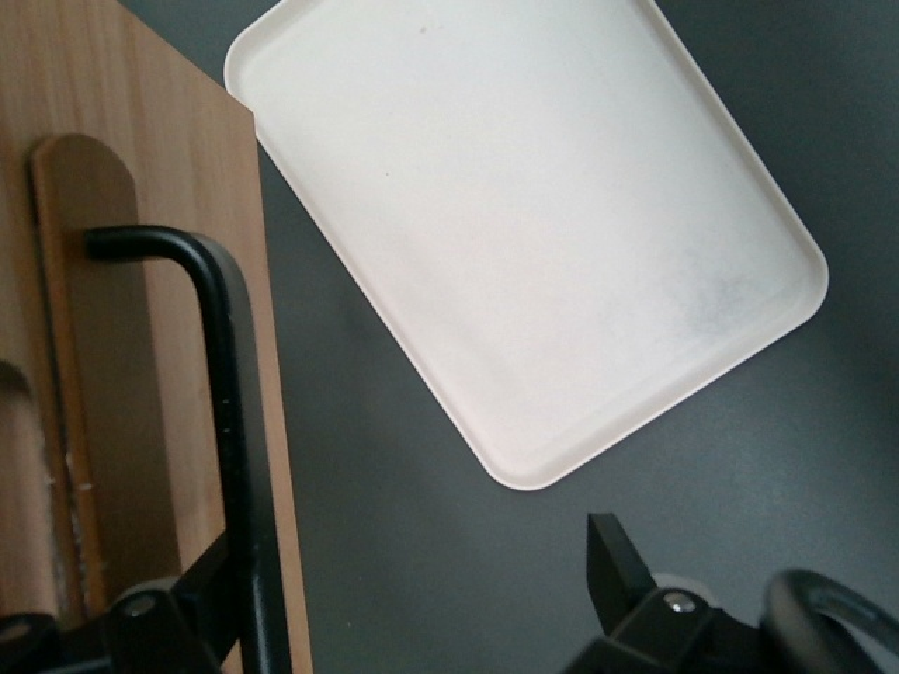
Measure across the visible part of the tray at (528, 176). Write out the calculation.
Physical span ≈ 26.8 cm
Opposite edges: (359, 284), (692, 61)
Span in the image = √((692 - 359)² + (284 - 61)²) = 401 px
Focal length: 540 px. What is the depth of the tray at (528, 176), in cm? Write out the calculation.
Distance from the camera = focal length × physical span / span in the image = 540 × 26.8 / 401 = 36.1 cm
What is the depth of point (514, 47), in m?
0.365
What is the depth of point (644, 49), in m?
0.359
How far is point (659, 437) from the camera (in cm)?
38.1
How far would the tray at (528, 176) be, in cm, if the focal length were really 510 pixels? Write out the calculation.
Distance from the camera = focal length × physical span / span in the image = 510 × 26.8 / 401 = 34.1 cm
